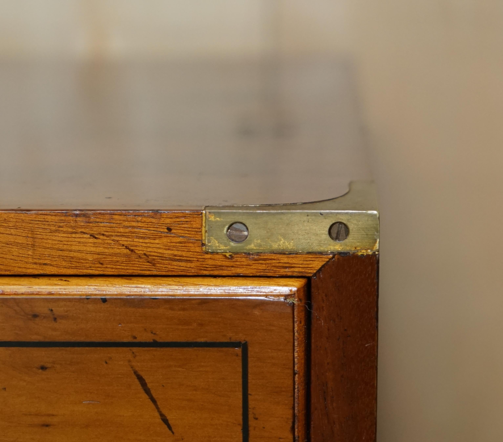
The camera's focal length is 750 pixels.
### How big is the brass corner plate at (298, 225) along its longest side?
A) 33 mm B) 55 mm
B)

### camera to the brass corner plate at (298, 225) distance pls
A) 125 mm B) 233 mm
B)

